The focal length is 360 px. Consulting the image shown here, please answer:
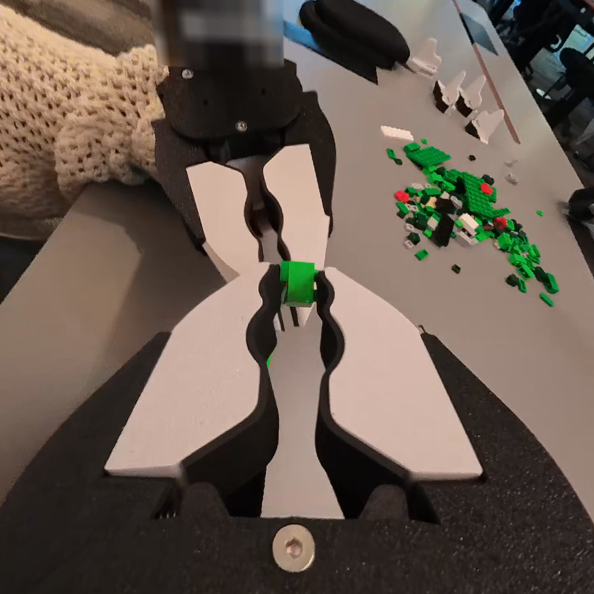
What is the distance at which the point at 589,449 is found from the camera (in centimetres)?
30.6

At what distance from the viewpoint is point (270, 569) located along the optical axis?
0.047 meters

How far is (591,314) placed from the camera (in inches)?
16.75

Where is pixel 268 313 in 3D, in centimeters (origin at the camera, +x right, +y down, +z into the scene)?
(-0.8, 0.5, 10.3)

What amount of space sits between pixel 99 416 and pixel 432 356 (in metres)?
0.074

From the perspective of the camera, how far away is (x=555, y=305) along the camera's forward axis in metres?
0.405

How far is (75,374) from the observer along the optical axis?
0.185 meters

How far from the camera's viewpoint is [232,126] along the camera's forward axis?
0.182 m

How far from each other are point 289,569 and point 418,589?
0.017 meters

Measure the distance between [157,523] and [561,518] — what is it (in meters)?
0.062

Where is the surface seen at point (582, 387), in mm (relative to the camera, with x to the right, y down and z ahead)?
(275, 87, 346)

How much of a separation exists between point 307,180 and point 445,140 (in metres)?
0.432

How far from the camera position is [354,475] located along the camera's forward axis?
70mm

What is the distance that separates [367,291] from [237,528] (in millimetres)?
75

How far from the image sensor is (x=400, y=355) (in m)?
0.088

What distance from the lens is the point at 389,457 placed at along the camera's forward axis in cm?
6.5

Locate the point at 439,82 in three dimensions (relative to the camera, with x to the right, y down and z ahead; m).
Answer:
(0.268, -0.405, 0.683)

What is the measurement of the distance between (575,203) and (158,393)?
0.663 m
